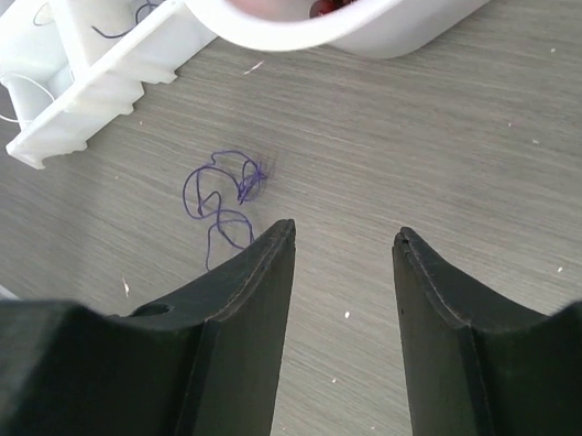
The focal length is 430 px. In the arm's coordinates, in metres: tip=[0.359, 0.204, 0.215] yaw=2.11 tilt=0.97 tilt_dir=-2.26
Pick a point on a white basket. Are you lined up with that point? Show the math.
White basket: at (266, 0)
Going straight down, the gripper lands at: (459, 209)
Gap right in the image: about -0.108 m
Gap up in the image: about 0.141 m
Image right, in the arm's axes = (cos(yaw), sin(yaw)) = (cos(2.11), sin(2.11)) = (-0.513, 0.858)
Image up, in the arm's axes = (-sin(yaw), cos(yaw)) = (-0.858, -0.513)
Move = gap right * image right + gap up * image up = -0.108 * (-0.513, 0.858) + 0.141 * (-0.858, -0.513) = (-0.066, -0.165) m
New position = tip + move = (0.359, 0.204) + (-0.066, -0.165) = (0.293, 0.039) m
Distance to move = sqrt((-0.066)^2 + (-0.165)^2) = 0.178 m
Lined up (within 0.02 m)? 0.178 >= 0.02, so no
